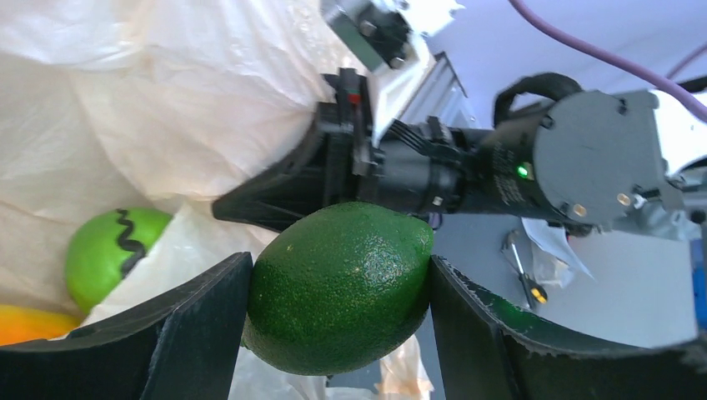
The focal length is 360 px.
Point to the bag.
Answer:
(167, 100)

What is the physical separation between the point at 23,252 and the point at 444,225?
20.11 inches

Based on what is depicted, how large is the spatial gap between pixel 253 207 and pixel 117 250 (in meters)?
0.092

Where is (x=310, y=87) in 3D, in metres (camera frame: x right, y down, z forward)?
(-0.025, -0.061, 0.187)

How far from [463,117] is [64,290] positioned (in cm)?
63.7

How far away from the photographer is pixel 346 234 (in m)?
0.131

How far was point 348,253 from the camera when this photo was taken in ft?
0.412

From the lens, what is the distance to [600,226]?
5.92 inches

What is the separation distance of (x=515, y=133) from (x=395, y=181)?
6.6 centimetres

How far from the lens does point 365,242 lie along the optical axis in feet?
0.421

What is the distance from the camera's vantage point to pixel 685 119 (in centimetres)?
24.4

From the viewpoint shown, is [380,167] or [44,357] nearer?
[44,357]

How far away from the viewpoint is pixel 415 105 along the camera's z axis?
22.93 inches

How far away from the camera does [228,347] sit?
0.117 m

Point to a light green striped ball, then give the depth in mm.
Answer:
(112, 254), 227 mm

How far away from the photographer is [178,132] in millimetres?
220

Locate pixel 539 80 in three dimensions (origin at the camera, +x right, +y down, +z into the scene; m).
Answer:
(0.085, -0.058, 0.168)

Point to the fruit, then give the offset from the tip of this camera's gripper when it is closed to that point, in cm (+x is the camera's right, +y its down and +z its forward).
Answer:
(338,287), offset (0.1, 0.4, -2.9)

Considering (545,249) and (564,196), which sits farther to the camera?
(545,249)

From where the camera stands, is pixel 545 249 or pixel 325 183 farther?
pixel 545 249
